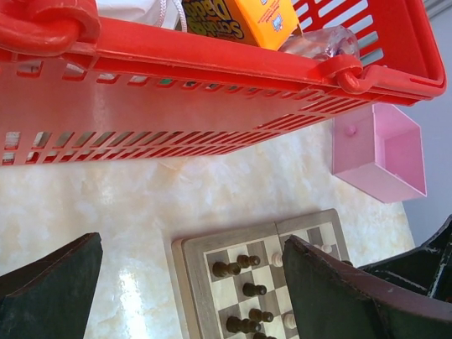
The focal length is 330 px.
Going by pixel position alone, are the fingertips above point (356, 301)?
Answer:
yes
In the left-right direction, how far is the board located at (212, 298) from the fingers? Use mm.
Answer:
25 millimeters right
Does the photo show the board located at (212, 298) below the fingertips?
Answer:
yes
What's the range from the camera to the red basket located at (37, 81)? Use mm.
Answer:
142 millimeters
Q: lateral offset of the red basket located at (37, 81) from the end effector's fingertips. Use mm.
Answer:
67 millimeters left
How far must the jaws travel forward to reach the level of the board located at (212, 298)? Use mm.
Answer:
67 millimeters
